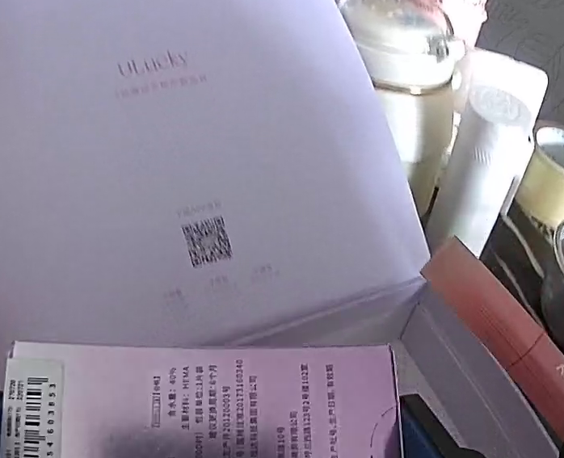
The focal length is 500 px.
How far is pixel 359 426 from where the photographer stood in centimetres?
10.3

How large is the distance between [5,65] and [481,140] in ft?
0.798

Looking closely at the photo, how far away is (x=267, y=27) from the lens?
246 mm

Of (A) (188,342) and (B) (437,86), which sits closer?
(A) (188,342)

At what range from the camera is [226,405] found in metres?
0.100

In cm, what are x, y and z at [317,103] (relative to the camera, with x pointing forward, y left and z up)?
(24.5, -1.9, 6.3)

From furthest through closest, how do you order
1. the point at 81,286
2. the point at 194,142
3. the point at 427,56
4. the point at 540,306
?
the point at 540,306, the point at 427,56, the point at 194,142, the point at 81,286

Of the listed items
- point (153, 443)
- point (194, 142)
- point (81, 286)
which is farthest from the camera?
point (194, 142)

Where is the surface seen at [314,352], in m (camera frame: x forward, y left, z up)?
(0.109, -0.008, -0.028)

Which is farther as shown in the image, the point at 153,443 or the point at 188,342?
the point at 188,342

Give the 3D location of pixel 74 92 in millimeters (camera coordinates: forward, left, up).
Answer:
(208, 93, 65)

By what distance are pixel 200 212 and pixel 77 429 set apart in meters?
0.134

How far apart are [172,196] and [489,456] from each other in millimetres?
205

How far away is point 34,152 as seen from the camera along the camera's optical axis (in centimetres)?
19.7

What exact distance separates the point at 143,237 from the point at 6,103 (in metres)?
0.091

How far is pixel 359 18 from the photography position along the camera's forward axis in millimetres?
266

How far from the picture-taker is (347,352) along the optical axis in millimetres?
111

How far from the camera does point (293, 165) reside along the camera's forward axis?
9.23 inches

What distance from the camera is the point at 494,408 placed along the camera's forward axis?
0.217 metres

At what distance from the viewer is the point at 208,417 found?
0.322 feet

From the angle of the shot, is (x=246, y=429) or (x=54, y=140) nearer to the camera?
(x=246, y=429)

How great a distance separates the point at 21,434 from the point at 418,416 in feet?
0.284

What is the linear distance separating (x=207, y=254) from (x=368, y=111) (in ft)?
0.377
